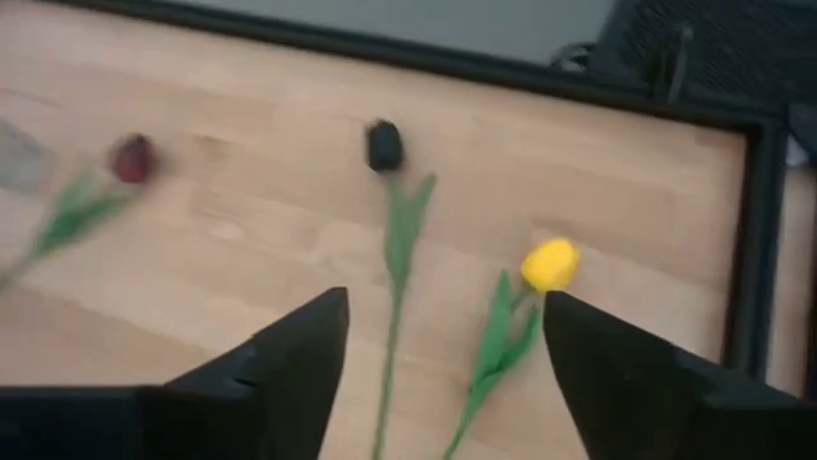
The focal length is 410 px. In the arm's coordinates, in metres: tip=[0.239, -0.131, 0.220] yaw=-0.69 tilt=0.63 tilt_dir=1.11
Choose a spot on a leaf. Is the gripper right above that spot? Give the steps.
Leaf: pixel (492, 344)
Where the gripper would land: (469, 326)
Gap right in the image ~ 0.018 m
Gap up in the image ~ -0.014 m
Image right, in the arm's axes = (cos(yaw), sin(yaw)) = (cos(-0.69), sin(-0.69)) = (0.771, -0.637)
Image up, in the arm's axes = (-sin(yaw), cos(yaw)) = (0.637, 0.771)
Move = gap right * image right + gap up * image up = 0.018 * (0.771, -0.637) + (-0.014) * (0.637, 0.771) = (0.005, -0.022) m
Goal = tip + move = (0.239, -0.131) + (0.005, -0.022) = (0.244, -0.153) m
Length of the move = sqrt(0.005**2 + (-0.022)**2) = 0.023 m
Lined up (within 0.02 m)? 0.023 >= 0.02, so no
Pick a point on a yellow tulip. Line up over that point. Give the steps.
Yellow tulip: pixel (549, 266)
Where the gripper would land: (469, 326)
Gap right in the image ~ 0.062 m
Gap up in the image ~ 0.043 m
Image right, in the arm's axes = (cos(yaw), sin(yaw)) = (cos(-0.69), sin(-0.69)) = (0.771, -0.637)
Image up, in the arm's axes = (-sin(yaw), cos(yaw)) = (0.637, 0.771)
Move = gap right * image right + gap up * image up = 0.062 * (0.771, -0.637) + 0.043 * (0.637, 0.771) = (0.075, -0.006) m
Goal = tip + move = (0.239, -0.131) + (0.075, -0.006) = (0.314, -0.137) m
Length of the move = sqrt(0.075**2 + (-0.006)**2) = 0.075 m
Already lined up (within 0.02 m)? 0.075 >= 0.02, so no
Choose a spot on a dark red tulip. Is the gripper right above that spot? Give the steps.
Dark red tulip: pixel (134, 152)
Where the gripper would land: (469, 326)
Gap right in the image ~ -0.301 m
Gap up in the image ~ 0.155 m
Image right, in the arm's axes = (cos(yaw), sin(yaw)) = (cos(-0.69), sin(-0.69)) = (0.771, -0.637)
Image up, in the arm's axes = (-sin(yaw), cos(yaw)) = (0.637, 0.771)
Move = gap right * image right + gap up * image up = -0.301 * (0.771, -0.637) + 0.155 * (0.637, 0.771) = (-0.133, 0.311) m
Goal = tip + move = (0.239, -0.131) + (-0.133, 0.311) = (0.106, 0.180) m
Length of the move = sqrt((-0.133)**2 + 0.311**2) = 0.338 m
Lined up (within 0.02 m)? 0.338 >= 0.02, so no
